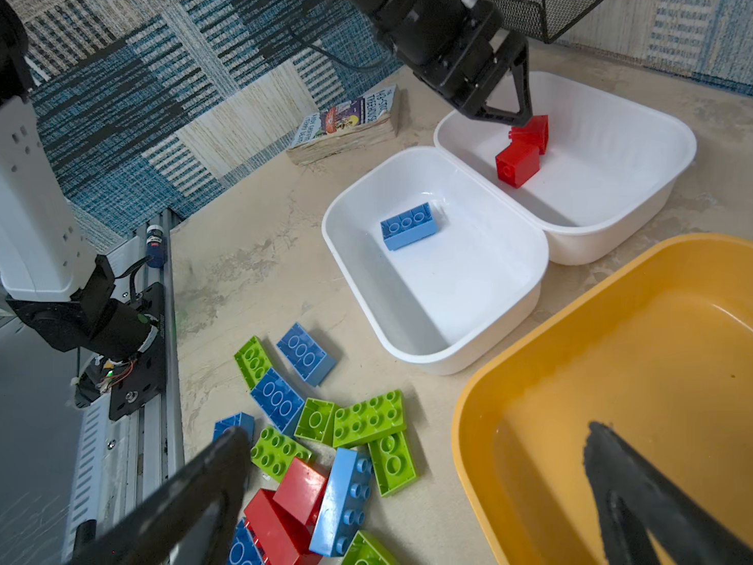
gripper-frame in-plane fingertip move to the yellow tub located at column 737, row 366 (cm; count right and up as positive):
+23.1, -9.0
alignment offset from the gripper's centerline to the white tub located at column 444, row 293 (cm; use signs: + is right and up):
+3.3, -11.1
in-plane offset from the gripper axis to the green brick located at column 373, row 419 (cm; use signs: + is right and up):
-3.5, -16.0
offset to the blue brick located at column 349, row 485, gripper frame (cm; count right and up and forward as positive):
-5.0, -17.8, +9.9
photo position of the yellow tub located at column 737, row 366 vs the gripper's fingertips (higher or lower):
higher
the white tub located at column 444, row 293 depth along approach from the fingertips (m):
0.246
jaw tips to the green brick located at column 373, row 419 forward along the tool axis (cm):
14.0
